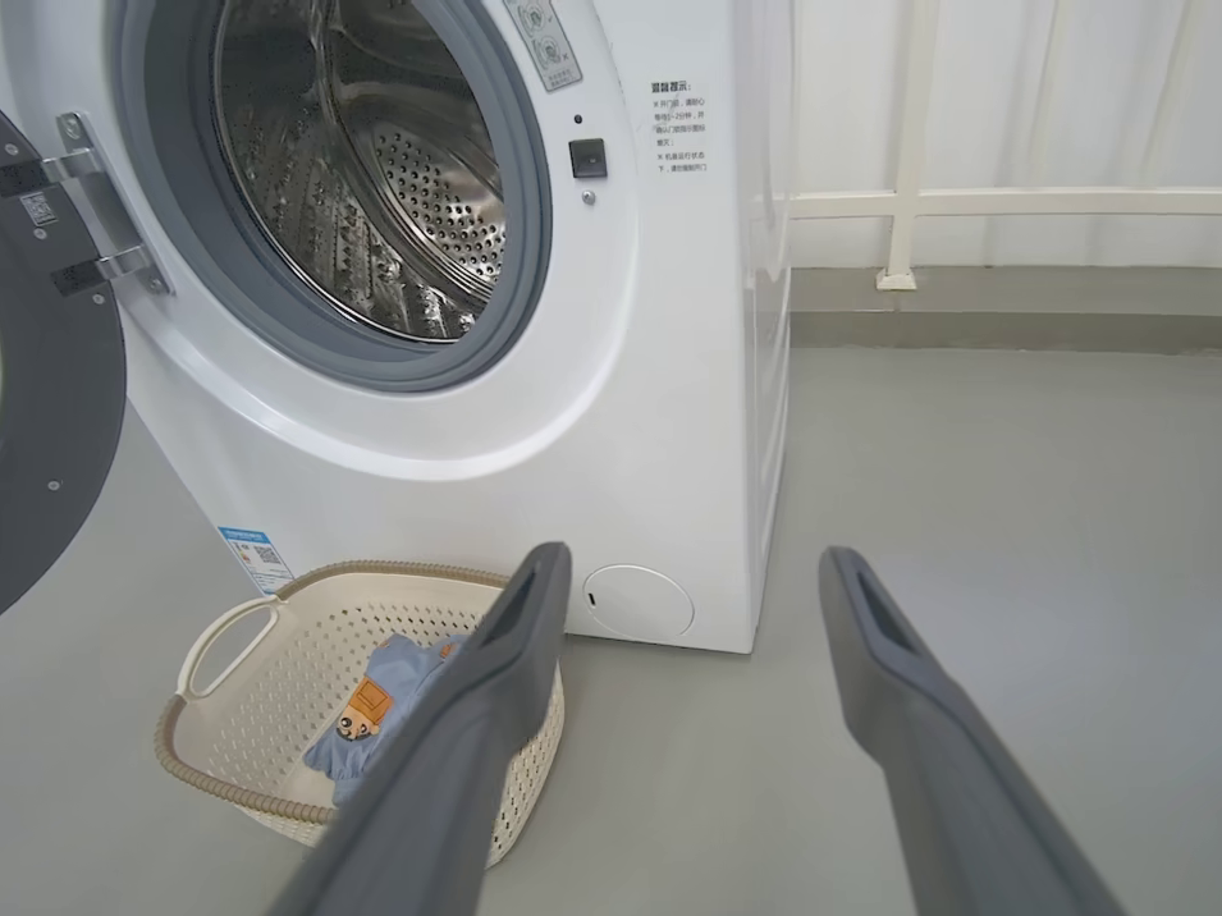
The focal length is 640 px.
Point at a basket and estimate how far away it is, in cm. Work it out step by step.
Pixel: (241, 727)
Endpoints: (215, 795), (389, 563)
Apparent span = sqrt((389 - 215)^2 + (795 - 563)^2) = 290 px
Real span ≈ 21.7 cm
Depth = focal length * real span / apparent span = 640 * 21.7 / 290 = 47.9 cm
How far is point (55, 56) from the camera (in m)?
0.398
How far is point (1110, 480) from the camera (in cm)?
77.6
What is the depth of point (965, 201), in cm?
108.6
